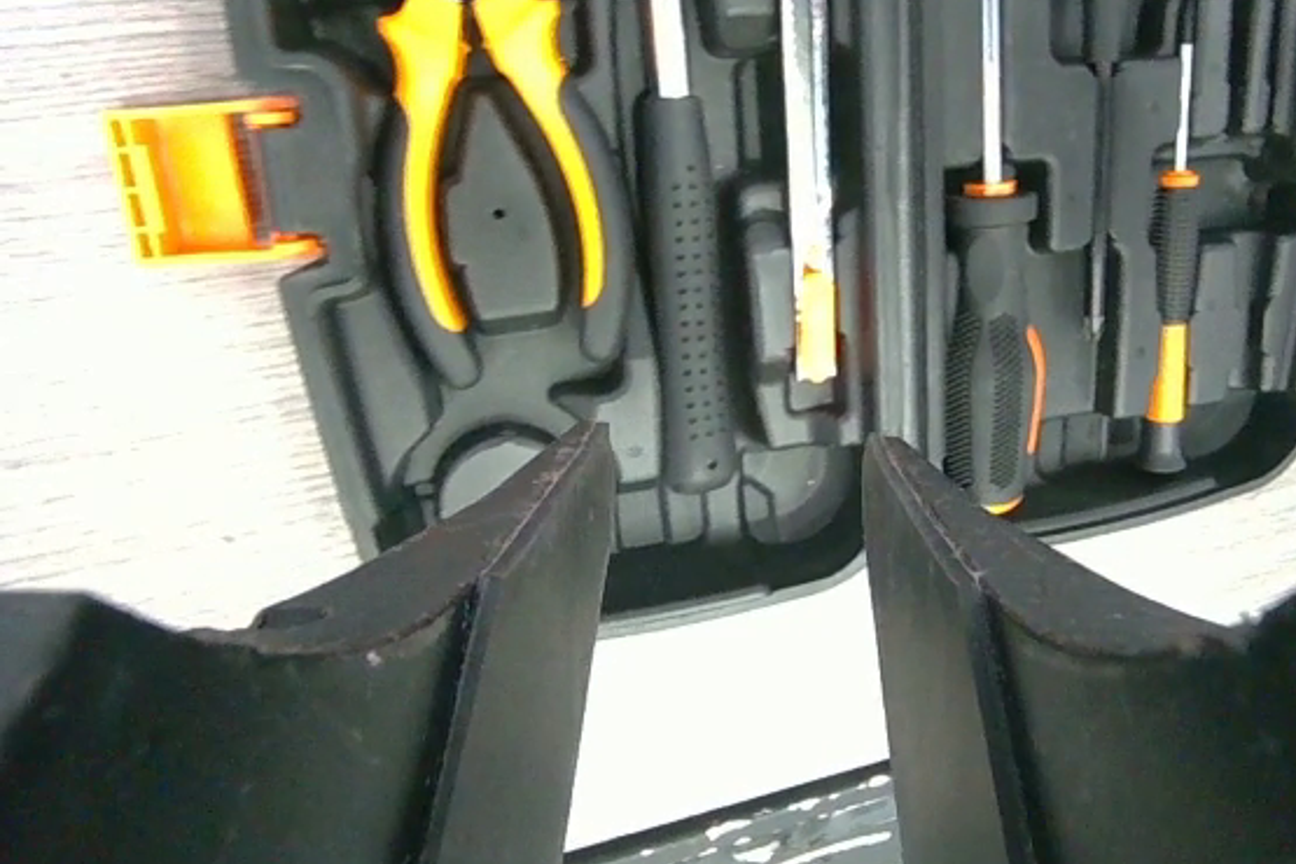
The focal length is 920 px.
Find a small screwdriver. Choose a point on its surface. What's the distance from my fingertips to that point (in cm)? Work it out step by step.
Where the fingertips would meet: at (734, 446), depth ≈ 14.9 cm
Small screwdriver: at (1175, 227), depth ≈ 26.9 cm
Ahead = object depth − fingertip depth = 26.9 − 14.9 = 12.0 cm
Right of the fingertips ≈ 12.9 cm
Down from the fingertips ≈ -5.1 cm
Distance = √(ahead² + right² + down²) = √(12.0² + 12.9² + (-5.1)²) = 18.3 cm
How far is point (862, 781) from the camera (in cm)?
32.3
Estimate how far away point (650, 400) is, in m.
0.244
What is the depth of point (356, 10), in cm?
20.3
